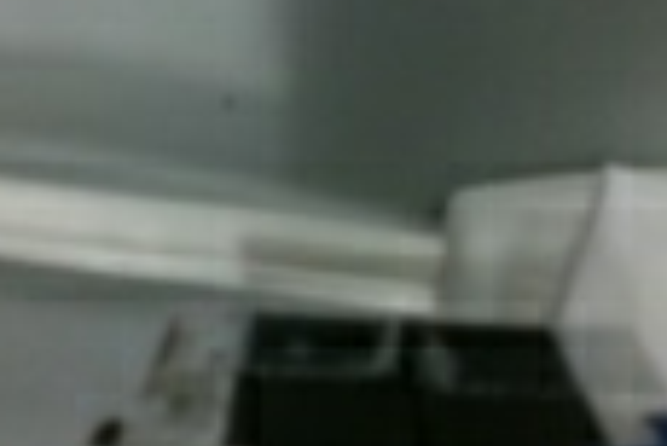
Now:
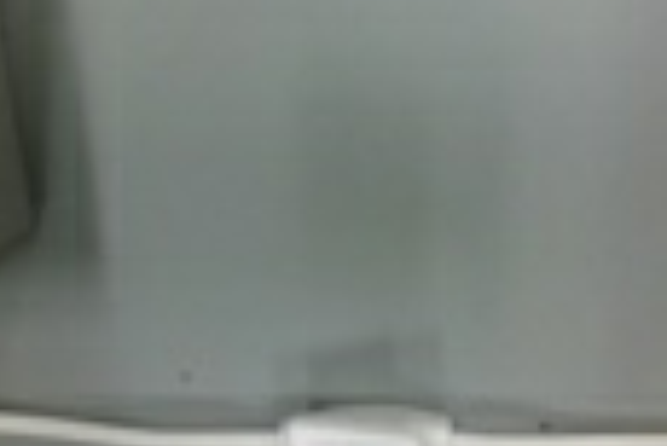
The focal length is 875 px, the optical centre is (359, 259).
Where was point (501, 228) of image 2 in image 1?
out of view
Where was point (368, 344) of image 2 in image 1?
out of view
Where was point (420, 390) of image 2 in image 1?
out of view
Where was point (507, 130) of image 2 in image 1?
out of view
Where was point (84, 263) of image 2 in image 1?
out of view
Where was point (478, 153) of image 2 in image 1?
out of view
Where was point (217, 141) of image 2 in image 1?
out of view
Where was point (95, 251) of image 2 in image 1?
out of view
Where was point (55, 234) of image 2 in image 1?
out of view
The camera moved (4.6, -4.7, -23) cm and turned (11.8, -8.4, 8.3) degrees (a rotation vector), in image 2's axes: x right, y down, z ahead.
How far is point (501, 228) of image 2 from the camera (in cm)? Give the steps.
Match in image 1: out of view, so can't triangulate
Estimated depth ≈ 28.0 cm
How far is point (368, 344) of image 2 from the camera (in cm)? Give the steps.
Match in image 1: out of view, so can't triangulate
Estimated depth ≈ 29.5 cm
